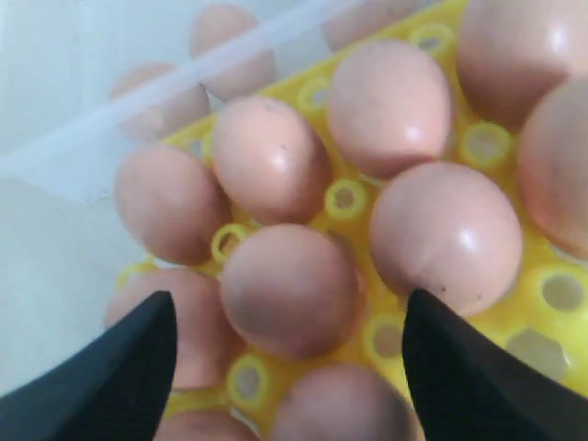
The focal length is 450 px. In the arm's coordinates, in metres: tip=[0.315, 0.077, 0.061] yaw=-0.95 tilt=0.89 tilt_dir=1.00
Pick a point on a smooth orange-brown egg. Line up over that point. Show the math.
Smooth orange-brown egg: pixel (289, 290)
Going straight down, the gripper lands at: (302, 327)
Error right in the image ≈ -0.002 m
Error up in the image ≈ 0.009 m
Image right, in the arm's axes = (cos(yaw), sin(yaw)) = (cos(-0.95), sin(-0.95)) = (0.582, -0.813)
Image up, in the arm's axes = (-sin(yaw), cos(yaw)) = (0.813, 0.582)
Move = error right × image right + error up × image up = -0.002 × (0.582, -0.813) + 0.009 × (0.813, 0.582) = (0.006, 0.007) m
New position = tip + move = (0.315, 0.077) + (0.006, 0.007) = (0.321, 0.084) m
Distance to move = √(0.006² + 0.007²) = 0.009 m
Lined up before the move (within 0.02 m)? 0.009 < 0.02, so yes
